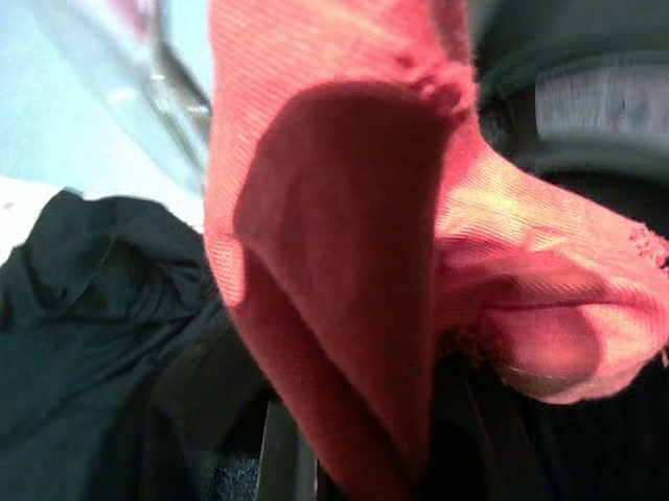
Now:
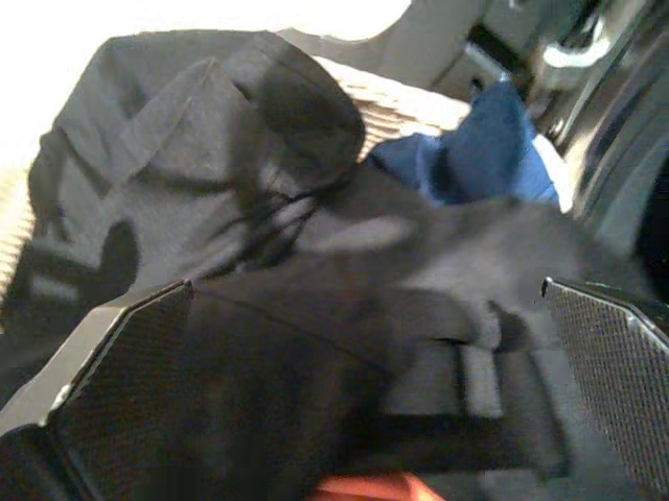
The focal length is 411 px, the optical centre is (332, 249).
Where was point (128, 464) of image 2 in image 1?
on the gripper
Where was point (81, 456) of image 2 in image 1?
on the gripper
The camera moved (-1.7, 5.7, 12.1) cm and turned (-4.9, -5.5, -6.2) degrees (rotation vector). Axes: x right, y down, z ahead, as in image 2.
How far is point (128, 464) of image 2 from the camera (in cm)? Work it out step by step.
Same point in image 1: it moves with the camera, so can't triangulate
Depth ≈ 7.5 cm
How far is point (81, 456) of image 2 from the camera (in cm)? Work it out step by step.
Same point in image 1: it moves with the camera, so can't triangulate
Depth ≈ 6.3 cm
